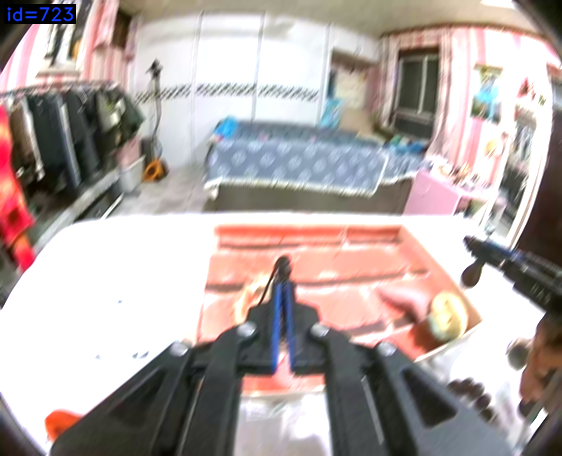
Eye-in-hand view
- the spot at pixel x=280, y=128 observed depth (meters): 2.9
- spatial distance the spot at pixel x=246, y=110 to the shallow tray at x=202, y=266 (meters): 3.2
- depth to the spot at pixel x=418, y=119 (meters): 2.3
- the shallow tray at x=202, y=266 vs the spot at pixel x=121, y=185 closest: shallow tray at x=202, y=266
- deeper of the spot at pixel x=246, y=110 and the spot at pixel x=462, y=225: spot at pixel x=246, y=110
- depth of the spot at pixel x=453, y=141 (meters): 1.7
